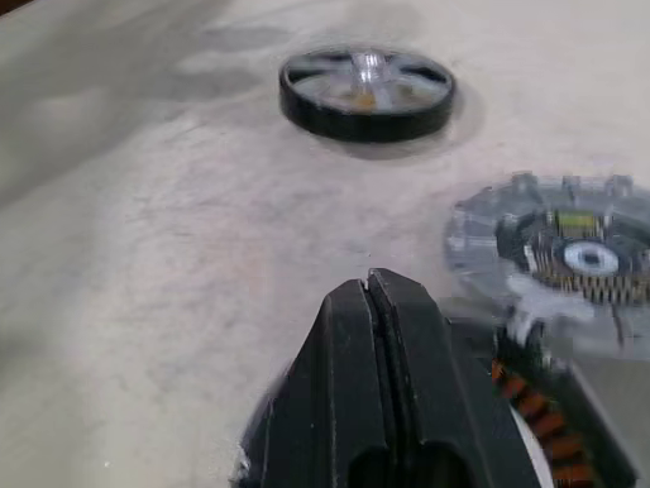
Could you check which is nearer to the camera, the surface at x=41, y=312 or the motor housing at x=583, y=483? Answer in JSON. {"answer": "motor housing at x=583, y=483"}
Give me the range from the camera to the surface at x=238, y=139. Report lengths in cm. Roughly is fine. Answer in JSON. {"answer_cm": 27}
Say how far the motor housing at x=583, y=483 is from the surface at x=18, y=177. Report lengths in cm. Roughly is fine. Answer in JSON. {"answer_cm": 31}
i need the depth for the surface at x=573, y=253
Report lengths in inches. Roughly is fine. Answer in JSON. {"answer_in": 6}
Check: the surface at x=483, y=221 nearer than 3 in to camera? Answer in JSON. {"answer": false}
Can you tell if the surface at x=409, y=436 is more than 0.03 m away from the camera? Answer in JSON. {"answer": true}
